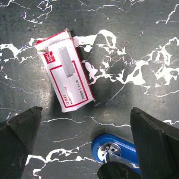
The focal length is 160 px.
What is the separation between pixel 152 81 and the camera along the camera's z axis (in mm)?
181

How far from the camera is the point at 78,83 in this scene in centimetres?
16.0

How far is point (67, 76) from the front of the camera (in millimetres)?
157

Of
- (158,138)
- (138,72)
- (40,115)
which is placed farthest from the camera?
(138,72)

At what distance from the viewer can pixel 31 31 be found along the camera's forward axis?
16.8cm

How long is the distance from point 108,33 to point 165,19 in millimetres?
61

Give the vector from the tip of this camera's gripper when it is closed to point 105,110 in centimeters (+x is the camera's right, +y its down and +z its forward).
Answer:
(2.4, 0.5, 4.0)

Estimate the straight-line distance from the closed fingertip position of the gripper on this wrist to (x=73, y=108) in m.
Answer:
0.019

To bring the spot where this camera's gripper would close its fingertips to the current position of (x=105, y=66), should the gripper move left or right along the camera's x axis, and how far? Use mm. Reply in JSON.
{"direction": "right", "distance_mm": 22}

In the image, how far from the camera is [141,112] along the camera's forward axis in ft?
0.411

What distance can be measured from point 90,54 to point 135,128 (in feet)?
0.292

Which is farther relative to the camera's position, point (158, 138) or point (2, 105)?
point (2, 105)

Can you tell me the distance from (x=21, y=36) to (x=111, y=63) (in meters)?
0.099

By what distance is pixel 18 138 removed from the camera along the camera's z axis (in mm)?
105

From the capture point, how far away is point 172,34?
169 millimetres

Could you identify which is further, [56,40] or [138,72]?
[138,72]

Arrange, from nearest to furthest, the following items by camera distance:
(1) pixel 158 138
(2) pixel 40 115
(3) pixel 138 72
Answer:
1. (1) pixel 158 138
2. (2) pixel 40 115
3. (3) pixel 138 72

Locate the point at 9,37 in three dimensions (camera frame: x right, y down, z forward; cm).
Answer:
(-8.4, -5.4, 17.0)

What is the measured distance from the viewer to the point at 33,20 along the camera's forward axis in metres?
0.166

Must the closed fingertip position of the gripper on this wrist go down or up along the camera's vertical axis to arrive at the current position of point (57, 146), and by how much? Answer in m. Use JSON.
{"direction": "down", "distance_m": 0.052}

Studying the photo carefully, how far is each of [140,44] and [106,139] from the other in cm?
11.4

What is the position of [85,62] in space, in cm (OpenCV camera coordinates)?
(-0.5, -2.9, 17.6)

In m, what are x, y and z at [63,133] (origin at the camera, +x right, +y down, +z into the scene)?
(-0.031, 0.053, 0.196)

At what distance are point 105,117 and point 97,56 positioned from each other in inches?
2.79

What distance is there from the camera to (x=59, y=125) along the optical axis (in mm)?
193

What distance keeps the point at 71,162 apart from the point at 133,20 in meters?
0.182

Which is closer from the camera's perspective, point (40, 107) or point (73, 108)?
point (73, 108)
